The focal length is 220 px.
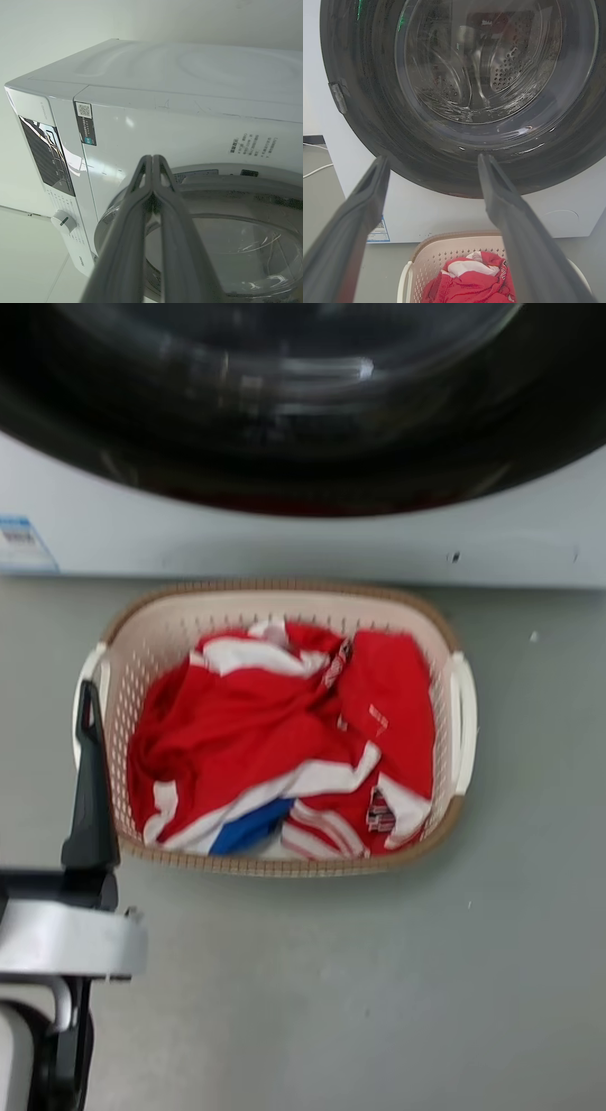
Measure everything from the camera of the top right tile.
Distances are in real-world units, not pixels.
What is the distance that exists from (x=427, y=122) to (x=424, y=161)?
0.07m

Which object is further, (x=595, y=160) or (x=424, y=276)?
(x=424, y=276)

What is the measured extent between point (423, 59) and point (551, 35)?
0.683 feet

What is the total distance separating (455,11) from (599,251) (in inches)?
26.51

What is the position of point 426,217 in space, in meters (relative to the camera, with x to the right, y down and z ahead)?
(-0.067, 0.155, 0.522)

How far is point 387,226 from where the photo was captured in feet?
1.76

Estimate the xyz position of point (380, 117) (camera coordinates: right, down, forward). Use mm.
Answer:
(-120, -55, 349)

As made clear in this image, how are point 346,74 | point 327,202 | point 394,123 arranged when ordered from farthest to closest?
point 327,202, point 394,123, point 346,74

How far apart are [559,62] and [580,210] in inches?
14.04

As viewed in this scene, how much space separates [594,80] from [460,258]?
422mm

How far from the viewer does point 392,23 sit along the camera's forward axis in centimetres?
29.9

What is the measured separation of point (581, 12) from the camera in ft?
1.00

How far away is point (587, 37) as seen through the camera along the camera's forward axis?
321 mm

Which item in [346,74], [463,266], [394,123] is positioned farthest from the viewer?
[463,266]

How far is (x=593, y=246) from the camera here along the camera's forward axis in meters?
0.61

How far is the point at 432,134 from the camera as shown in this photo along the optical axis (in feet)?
1.31

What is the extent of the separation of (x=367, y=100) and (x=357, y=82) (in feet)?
0.10

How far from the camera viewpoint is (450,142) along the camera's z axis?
410 mm

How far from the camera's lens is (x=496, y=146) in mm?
415

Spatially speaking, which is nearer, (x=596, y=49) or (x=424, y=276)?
(x=596, y=49)

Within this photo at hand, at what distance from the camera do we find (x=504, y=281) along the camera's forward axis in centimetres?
47.0

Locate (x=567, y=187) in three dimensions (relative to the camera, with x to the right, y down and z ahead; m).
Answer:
(0.245, 0.079, 0.488)

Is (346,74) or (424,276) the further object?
(424,276)
